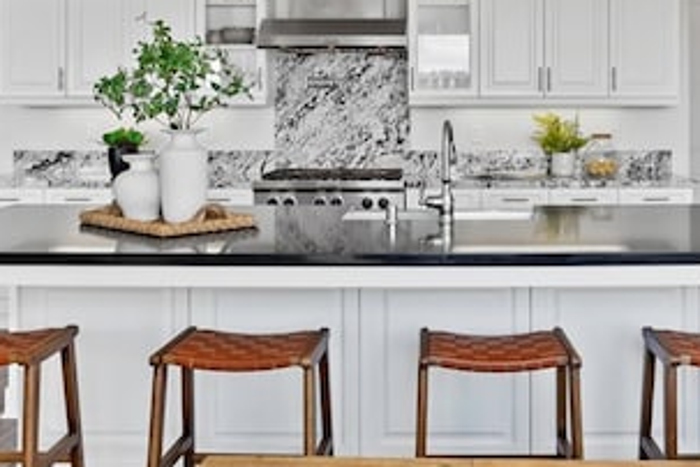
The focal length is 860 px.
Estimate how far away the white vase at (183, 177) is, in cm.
285.4
